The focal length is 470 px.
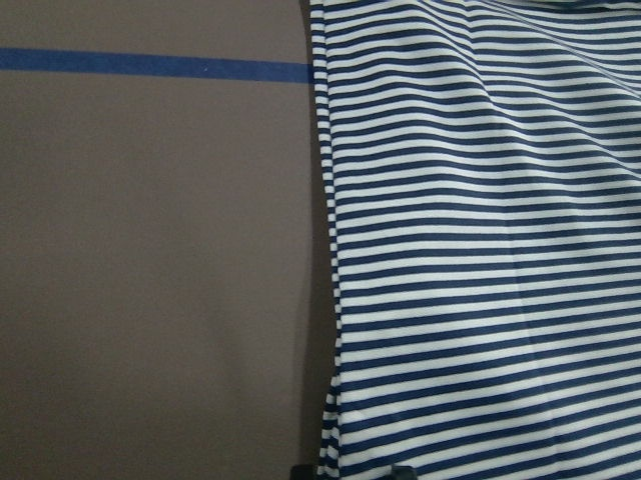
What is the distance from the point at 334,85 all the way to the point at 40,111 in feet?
0.390

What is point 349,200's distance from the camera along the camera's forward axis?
0.193 meters

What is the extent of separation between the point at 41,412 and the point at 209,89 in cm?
13.6

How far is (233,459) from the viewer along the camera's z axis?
16.0 centimetres

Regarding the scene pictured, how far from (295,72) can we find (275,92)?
1.4cm

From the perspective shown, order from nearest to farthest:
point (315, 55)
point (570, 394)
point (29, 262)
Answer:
point (29, 262), point (570, 394), point (315, 55)

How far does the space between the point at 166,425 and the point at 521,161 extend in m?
0.182

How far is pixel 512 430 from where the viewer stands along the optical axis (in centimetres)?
17.9

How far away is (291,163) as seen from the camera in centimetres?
19.5

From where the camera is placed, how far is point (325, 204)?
194 millimetres

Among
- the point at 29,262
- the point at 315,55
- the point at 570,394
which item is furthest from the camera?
the point at 315,55

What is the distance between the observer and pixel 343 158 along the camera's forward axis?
199 mm

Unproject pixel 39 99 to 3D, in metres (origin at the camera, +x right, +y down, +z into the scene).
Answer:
(-0.109, -0.056, 0.180)

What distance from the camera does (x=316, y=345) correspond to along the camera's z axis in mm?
177

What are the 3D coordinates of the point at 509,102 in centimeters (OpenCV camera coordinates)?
(8.9, -6.7, 22.1)

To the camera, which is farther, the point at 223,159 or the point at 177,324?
the point at 223,159

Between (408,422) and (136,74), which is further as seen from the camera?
(136,74)

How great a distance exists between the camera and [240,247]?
0.594ft

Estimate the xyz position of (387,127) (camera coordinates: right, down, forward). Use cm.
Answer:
(2.9, -5.0, 20.3)

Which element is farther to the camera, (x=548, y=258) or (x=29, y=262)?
(x=548, y=258)

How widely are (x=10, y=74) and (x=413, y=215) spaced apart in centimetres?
16.9

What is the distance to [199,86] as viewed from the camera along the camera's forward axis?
0.196 m

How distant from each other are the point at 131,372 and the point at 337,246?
8.8cm
